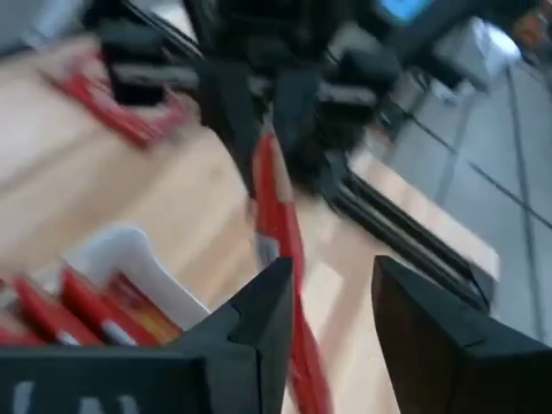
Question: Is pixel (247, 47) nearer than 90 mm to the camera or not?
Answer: no

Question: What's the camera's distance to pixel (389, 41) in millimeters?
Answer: 247 mm

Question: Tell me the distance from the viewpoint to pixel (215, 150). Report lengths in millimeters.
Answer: 532 mm

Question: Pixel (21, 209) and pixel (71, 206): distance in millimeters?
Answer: 43 mm

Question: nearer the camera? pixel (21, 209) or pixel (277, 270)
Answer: pixel (277, 270)

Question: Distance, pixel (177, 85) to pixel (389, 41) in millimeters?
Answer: 141 mm

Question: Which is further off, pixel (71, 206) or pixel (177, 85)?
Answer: pixel (71, 206)

